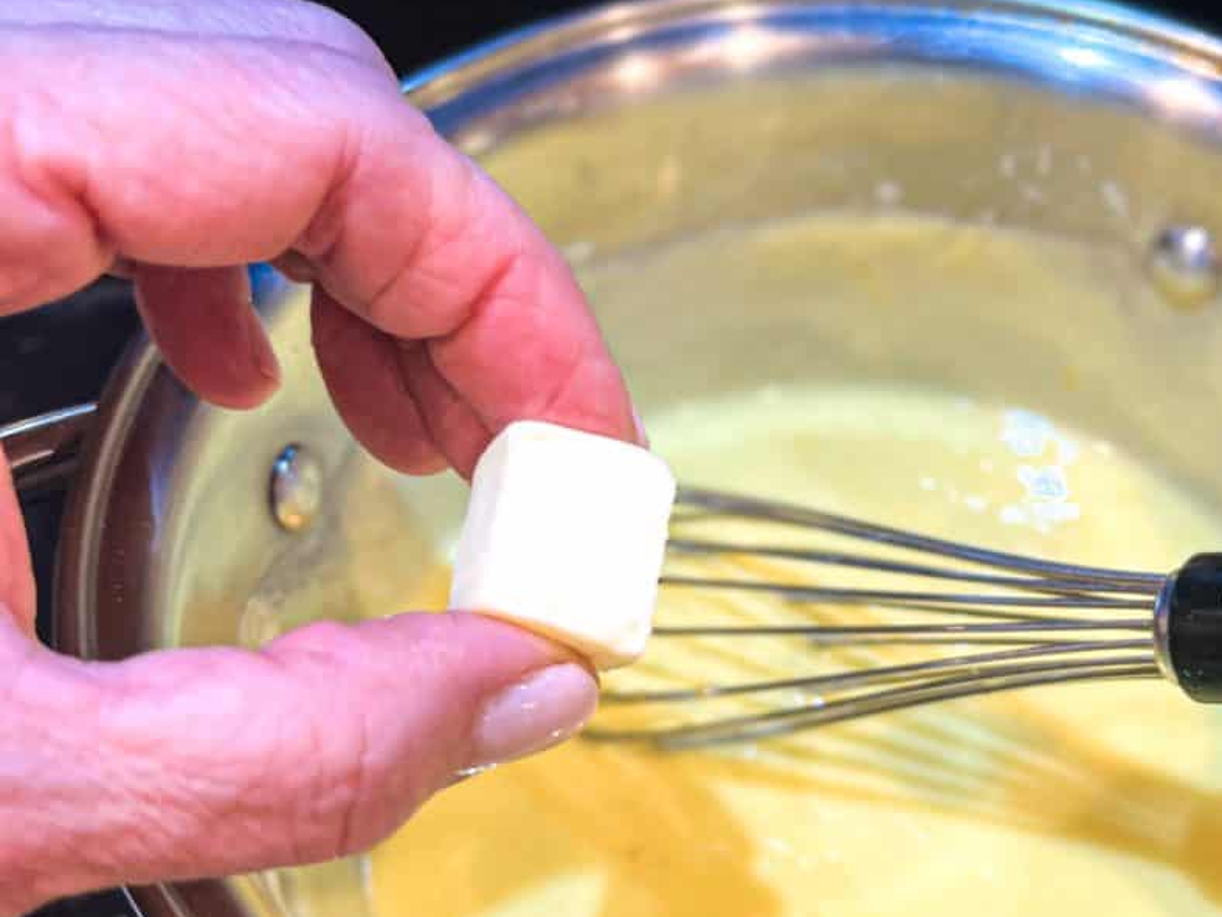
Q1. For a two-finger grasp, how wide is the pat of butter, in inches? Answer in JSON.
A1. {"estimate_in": 1.1}

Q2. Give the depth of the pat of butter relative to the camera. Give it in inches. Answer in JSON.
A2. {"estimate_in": 11.6}

